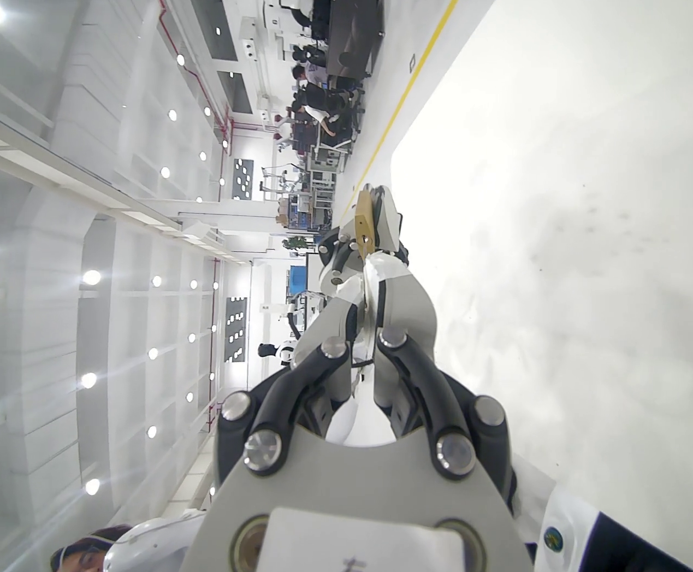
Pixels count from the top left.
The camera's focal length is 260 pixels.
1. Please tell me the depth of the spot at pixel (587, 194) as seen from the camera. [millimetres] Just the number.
216
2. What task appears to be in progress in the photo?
Grippers appear to be handling a small yellowish-brown object above a white surface.
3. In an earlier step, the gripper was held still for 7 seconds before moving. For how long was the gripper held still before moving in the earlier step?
The gripper was held still for 7 seconds.
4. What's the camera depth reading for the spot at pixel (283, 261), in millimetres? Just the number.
6452
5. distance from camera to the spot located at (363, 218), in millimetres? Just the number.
186
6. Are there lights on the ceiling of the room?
Yes, there are several.
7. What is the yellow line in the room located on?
On the floor.
